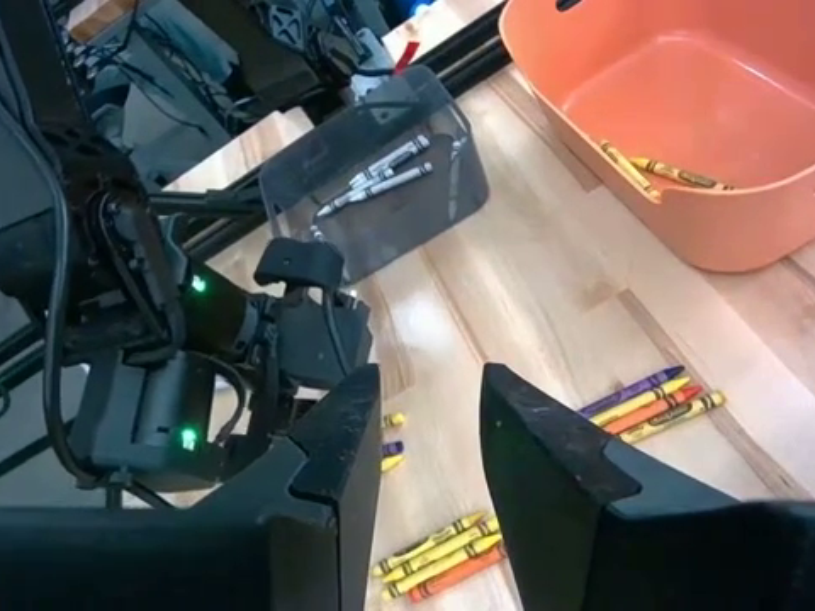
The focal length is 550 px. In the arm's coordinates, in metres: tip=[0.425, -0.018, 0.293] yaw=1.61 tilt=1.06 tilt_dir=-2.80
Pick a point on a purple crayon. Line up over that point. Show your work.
Purple crayon: pixel (666, 374)
Where the gripper would land: (641, 590)
Error right in the image ≈ 0.048 m
Error up in the image ≈ 0.124 m
Image right, in the arm's axes = (cos(yaw), sin(yaw)) = (cos(1.61), sin(1.61)) = (-0.039, 0.999)
Image up, in the arm's axes = (-sin(yaw), cos(yaw)) = (-0.999, -0.039)
Move = error right × image right + error up × image up = 0.048 × (-0.039, 0.999) + 0.124 × (-0.999, -0.039) = (-0.126, 0.043) m
Goal = tip + move = (0.425, -0.018) + (-0.126, 0.043) = (0.299, 0.025) m
Length of the move = √((-0.126)² + 0.043²) = 0.133 m
Lined up before the move (within 0.02 m)? 0.133 ≥ 0.02, so no
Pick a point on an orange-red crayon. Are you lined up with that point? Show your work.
Orange-red crayon: pixel (654, 408)
Where the gripper would land: (641, 590)
Error right in the image ≈ 0.035 m
Error up in the image ≈ 0.103 m
Image right, in the arm's axes = (cos(yaw), sin(yaw)) = (cos(1.61), sin(1.61)) = (-0.039, 0.999)
Image up, in the arm's axes = (-sin(yaw), cos(yaw)) = (-0.999, -0.039)
Move = error right × image right + error up × image up = 0.035 × (-0.039, 0.999) + 0.103 × (-0.999, -0.039) = (-0.104, 0.031) m
Goal = tip + move = (0.425, -0.018) + (-0.104, 0.031) = (0.321, 0.013) m
Length of the move = √((-0.104)² + 0.031²) = 0.109 m
Lined up (within 0.02 m)? 0.109 ≥ 0.02, so no
